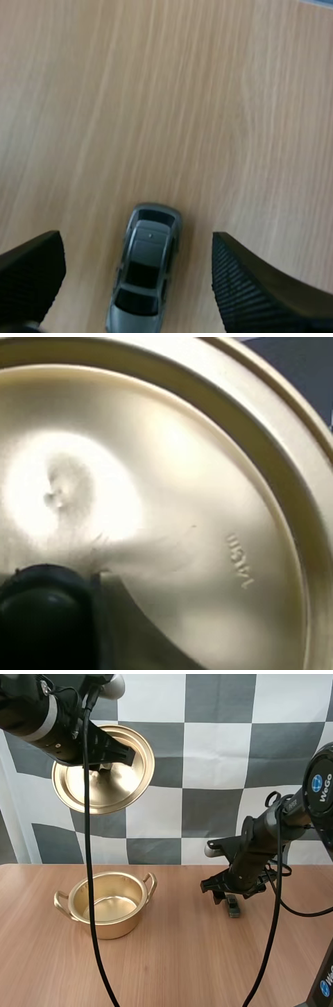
How far into the scene is the lid seen at 50,491, counting from the camera?
5.5 inches.
Compute the depth of the spot at pixel 54,461 in camera coordinates.
5.4 inches.
Tell me the distance from the camera to the spot at pixel 320,615.
5.7 inches.
